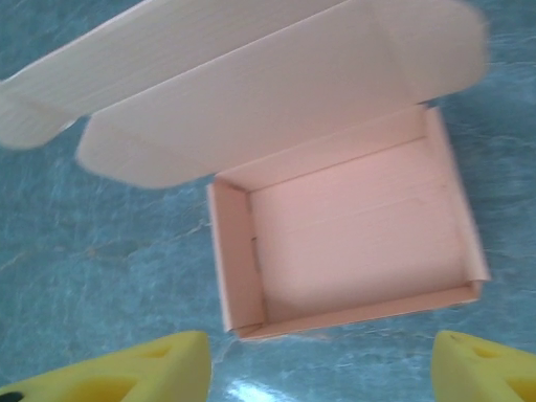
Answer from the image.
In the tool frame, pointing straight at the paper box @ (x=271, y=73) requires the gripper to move up.
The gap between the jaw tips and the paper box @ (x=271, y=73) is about 13 cm.
